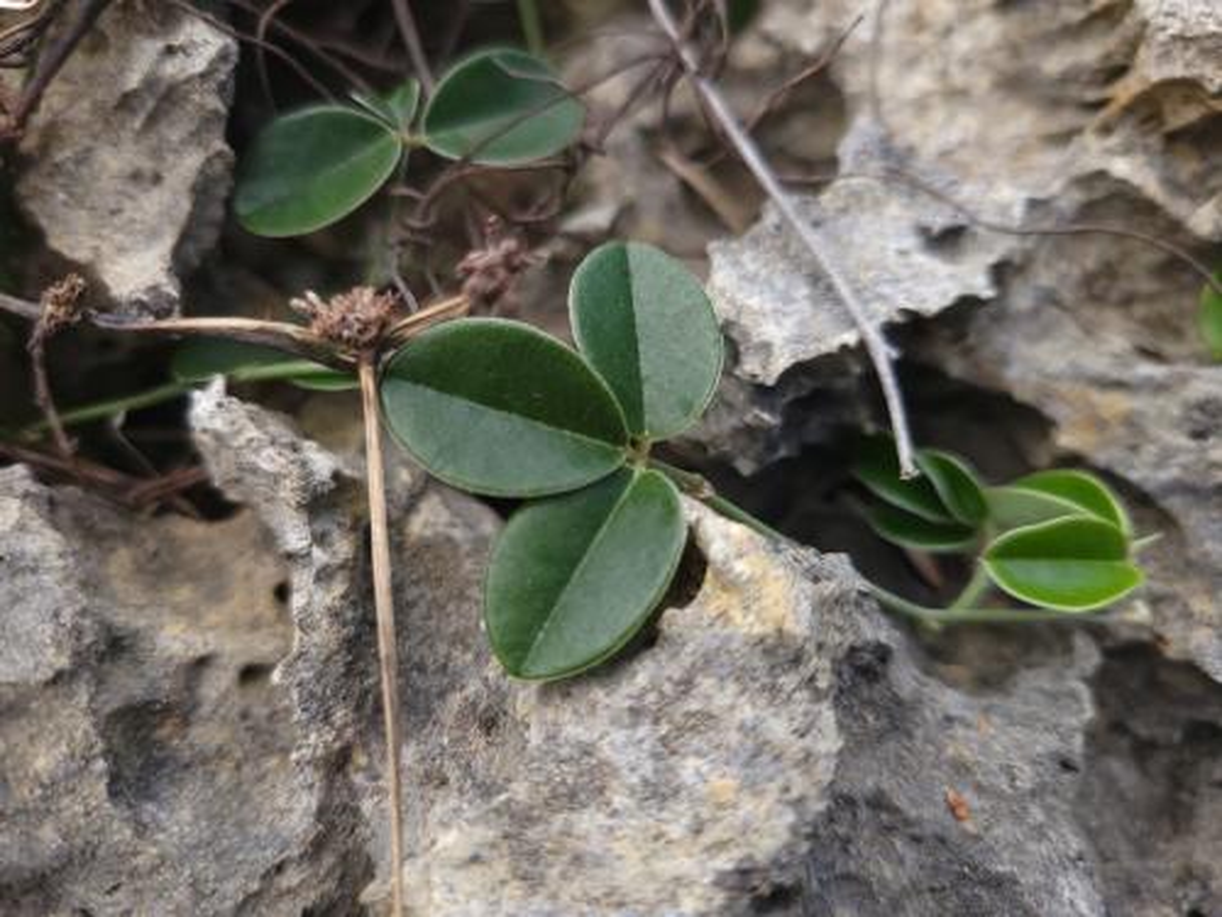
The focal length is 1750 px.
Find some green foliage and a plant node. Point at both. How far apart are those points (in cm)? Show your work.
Green foliage: at (568, 451), depth ≈ 17.4 cm
Plant node: at (350, 316), depth ≈ 17.2 cm
Gap in the image plane ≈ 2.5 cm
Depth gap = 17.4 − 17.2 = 0.2 cm
Distance = √(gap in the image plane² + depth gap²) = √(2.5² + 0.2²) = 2.5 cm
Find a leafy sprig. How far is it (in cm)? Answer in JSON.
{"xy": [384, 138], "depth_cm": 20.4}
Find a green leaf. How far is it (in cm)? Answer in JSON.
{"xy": [502, 409], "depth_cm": 17.3}
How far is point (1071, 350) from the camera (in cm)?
20.0
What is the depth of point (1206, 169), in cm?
19.7
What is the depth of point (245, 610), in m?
0.186
